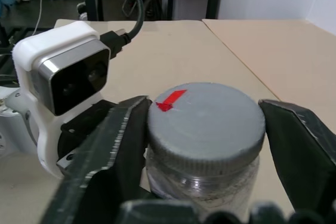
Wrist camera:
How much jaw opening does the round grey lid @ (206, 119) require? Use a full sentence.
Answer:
To grasp the round grey lid @ (206, 119), the gripper must open about 4.3 centimetres.
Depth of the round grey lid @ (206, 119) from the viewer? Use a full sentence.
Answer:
The round grey lid @ (206, 119) appears at a camera distance of 9.1 centimetres.
